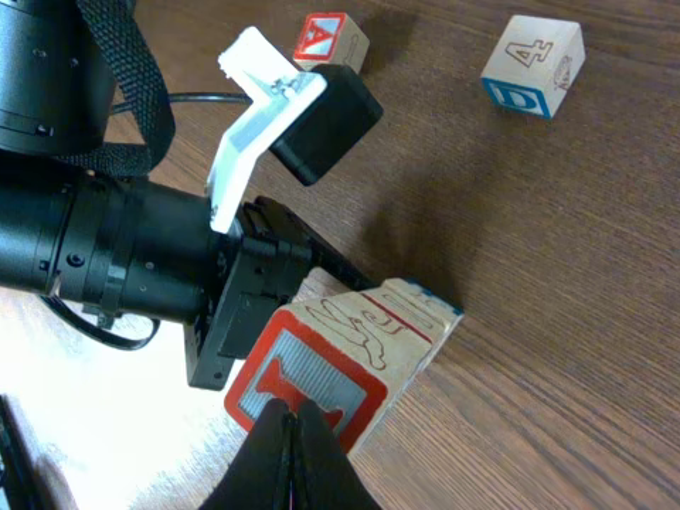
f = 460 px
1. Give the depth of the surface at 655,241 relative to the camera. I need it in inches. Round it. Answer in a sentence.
The camera sees the surface at 655,241 at a depth of 8 in.
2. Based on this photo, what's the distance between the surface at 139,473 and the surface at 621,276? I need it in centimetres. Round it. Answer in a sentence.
Between the surface at 139,473 and the surface at 621,276, the distance is 33 cm.
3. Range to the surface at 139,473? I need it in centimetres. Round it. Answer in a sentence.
The surface at 139,473 appears at a camera distance of 33 cm.
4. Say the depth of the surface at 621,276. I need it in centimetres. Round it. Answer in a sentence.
The camera is separated from the surface at 621,276 by 20 cm.
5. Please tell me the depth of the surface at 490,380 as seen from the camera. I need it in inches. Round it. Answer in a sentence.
The range from the camera to the surface at 490,380 is 9 in.
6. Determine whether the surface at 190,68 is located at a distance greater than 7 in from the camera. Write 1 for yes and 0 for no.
1
